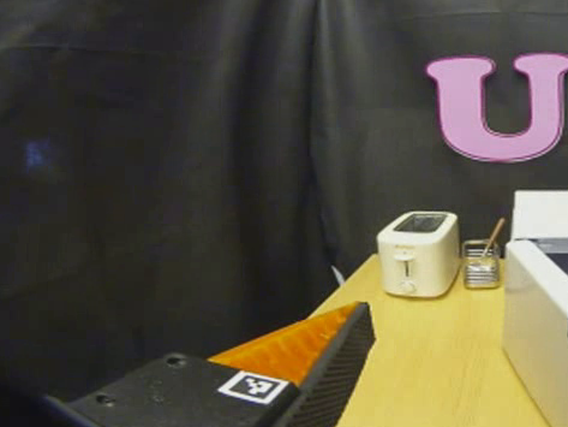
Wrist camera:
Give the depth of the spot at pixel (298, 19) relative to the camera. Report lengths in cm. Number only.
82.1
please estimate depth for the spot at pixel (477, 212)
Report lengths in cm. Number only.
75.7
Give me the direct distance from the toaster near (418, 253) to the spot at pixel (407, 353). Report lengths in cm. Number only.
20.3
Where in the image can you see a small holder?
(482, 266)
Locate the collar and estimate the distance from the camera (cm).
not in the image
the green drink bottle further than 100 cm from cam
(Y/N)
not in frame
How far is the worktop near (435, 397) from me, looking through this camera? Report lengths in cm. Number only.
43.7
